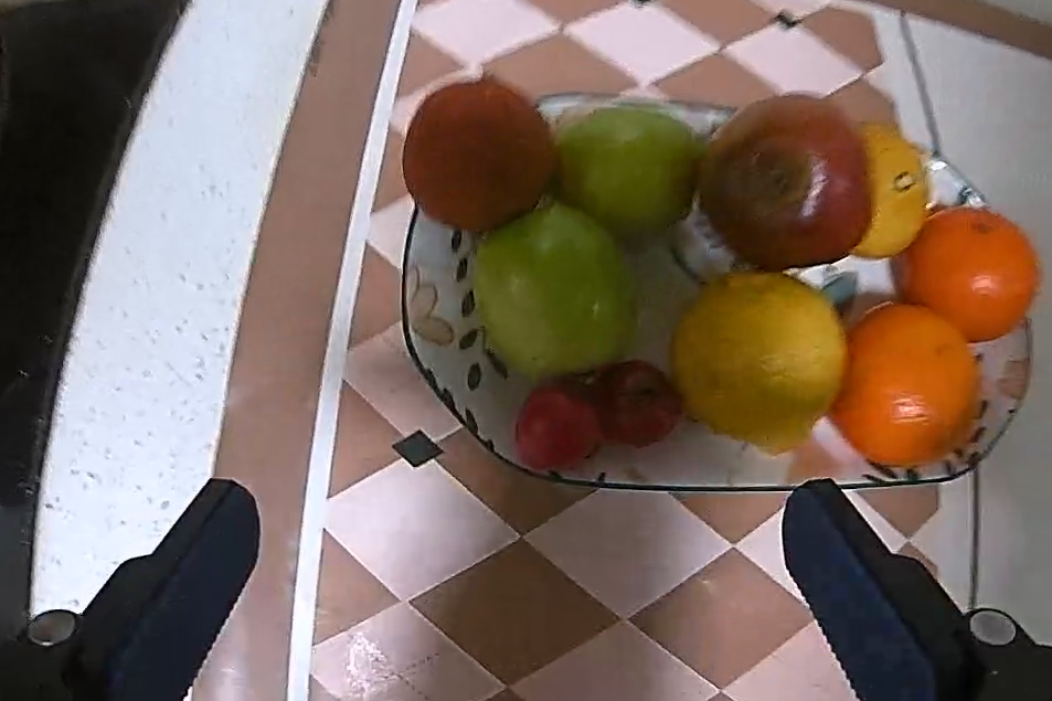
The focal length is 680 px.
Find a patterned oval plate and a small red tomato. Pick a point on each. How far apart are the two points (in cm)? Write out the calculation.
Patterned oval plate: pixel (485, 395), depth: about 24.2 cm
Small red tomato: pixel (637, 400), depth: about 22.2 cm
Difference in the image plane: about 5.2 cm
Depth difference = 24.2 - 22.2 = 2.0 cm
Straight-line distance = sqrt(difference in the image plane^2 + depth difference^2) = sqrt(5.2^2 + 2.0^2) = 5.6 cm
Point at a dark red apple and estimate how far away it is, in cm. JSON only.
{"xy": [785, 171], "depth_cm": 20.1}
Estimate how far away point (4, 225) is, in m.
0.278
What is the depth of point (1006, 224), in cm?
22.7
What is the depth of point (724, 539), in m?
0.244
